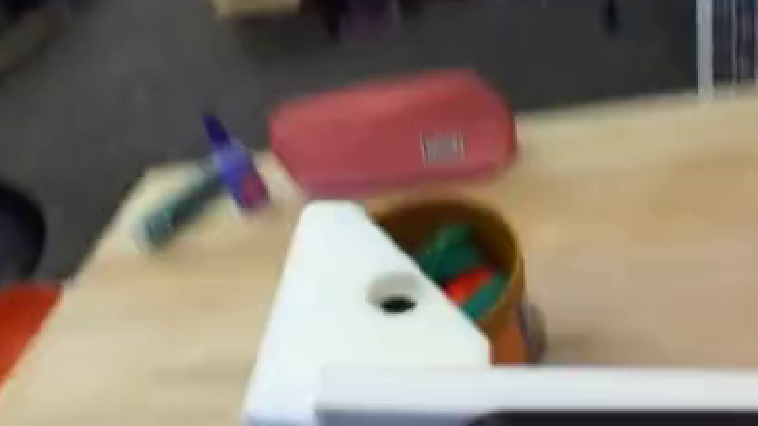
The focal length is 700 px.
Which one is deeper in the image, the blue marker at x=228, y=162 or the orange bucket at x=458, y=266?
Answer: The blue marker, it's more distant.
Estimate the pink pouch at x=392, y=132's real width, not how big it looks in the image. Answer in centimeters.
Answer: 10.5 cm or so.
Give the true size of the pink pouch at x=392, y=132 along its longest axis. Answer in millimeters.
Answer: About 233 mm, I think.
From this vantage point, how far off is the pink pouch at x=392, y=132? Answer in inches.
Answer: Roughly 25.4 in from the viewpoint.
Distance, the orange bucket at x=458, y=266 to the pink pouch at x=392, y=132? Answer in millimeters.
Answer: Somewhere around 202 mm.
